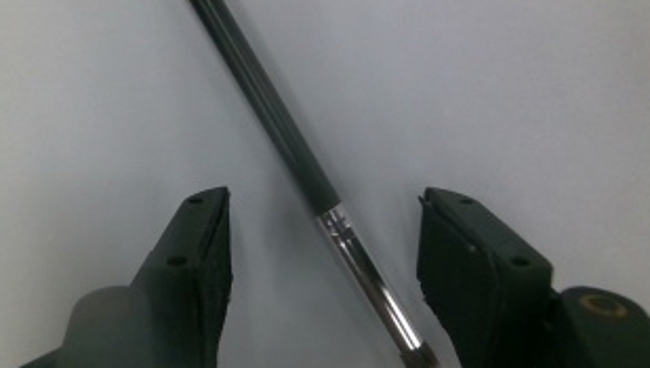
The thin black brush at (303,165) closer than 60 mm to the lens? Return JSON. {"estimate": false}
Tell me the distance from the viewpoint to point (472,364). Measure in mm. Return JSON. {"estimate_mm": 77}
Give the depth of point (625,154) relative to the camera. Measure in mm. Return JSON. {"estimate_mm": 114}
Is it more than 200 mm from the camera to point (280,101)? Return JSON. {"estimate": false}
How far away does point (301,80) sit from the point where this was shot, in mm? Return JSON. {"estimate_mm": 116}
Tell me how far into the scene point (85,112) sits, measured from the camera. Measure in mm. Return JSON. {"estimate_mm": 119}
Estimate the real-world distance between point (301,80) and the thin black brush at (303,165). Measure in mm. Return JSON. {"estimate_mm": 21}
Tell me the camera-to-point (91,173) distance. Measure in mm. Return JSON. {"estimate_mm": 121}
